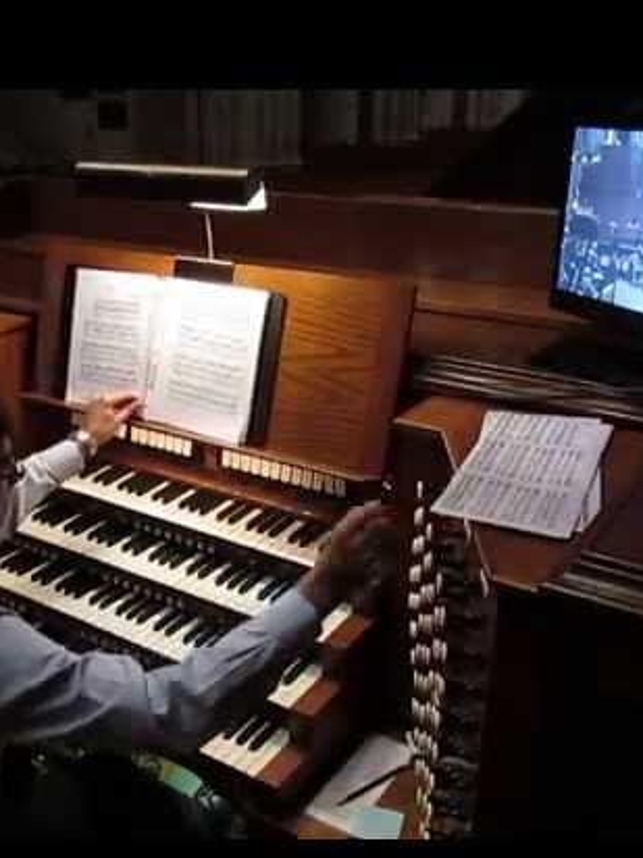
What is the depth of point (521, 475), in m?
1.610
